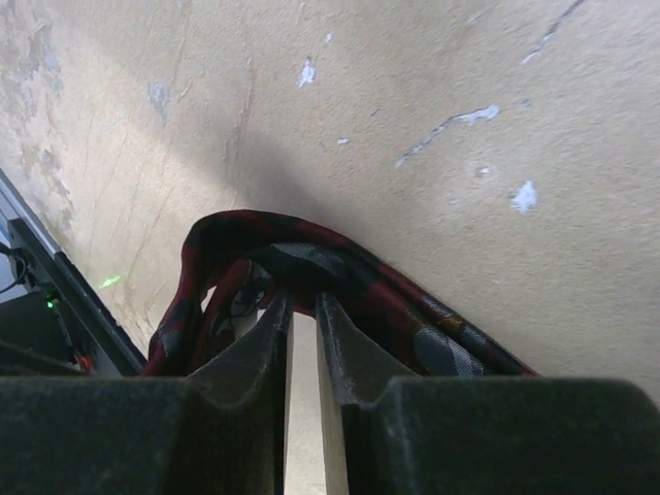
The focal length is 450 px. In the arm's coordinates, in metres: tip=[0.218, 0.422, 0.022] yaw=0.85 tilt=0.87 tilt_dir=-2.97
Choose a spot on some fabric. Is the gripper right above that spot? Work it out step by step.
Fabric: at (257, 253)
Going straight down, the gripper lands at: (304, 300)
Error right in the image ≈ -0.015 m
Error up in the image ≈ 0.015 m
Image right, in the arm's axes = (cos(yaw), sin(yaw)) = (cos(0.85), sin(0.85)) = (0.660, 0.751)
Image up, in the arm's axes = (-sin(yaw), cos(yaw)) = (-0.751, 0.660)
Move = error right × image right + error up × image up = -0.015 × (0.660, 0.751) + 0.015 × (-0.751, 0.660) = (-0.021, -0.001) m
Goal = tip + move = (0.218, 0.422) + (-0.021, -0.001) = (0.197, 0.421) m
Length of the move = √((-0.021)² + (-0.001)²) = 0.021 m
Lined up (within 0.02 m)? 0.021 ≥ 0.02, so no
